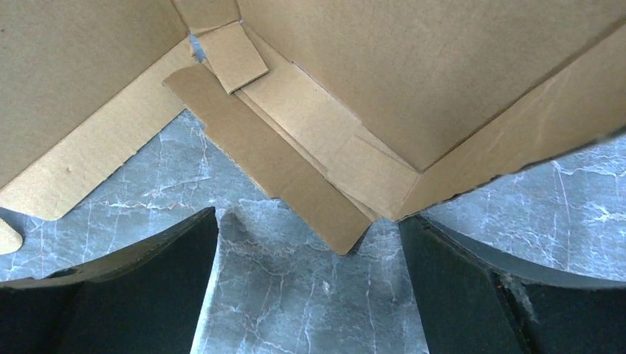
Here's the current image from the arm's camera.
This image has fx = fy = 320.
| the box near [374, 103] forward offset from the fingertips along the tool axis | 3.2 cm |
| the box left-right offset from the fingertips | 2.9 cm to the right |
